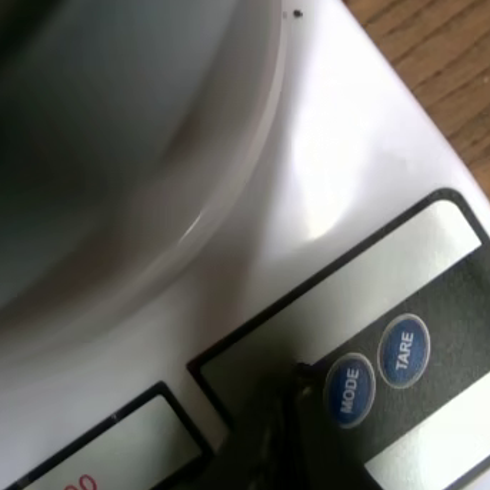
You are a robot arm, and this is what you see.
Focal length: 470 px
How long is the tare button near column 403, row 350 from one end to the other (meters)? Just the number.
0.015
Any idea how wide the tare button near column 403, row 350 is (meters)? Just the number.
0.011
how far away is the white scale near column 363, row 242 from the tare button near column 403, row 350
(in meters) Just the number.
0.025
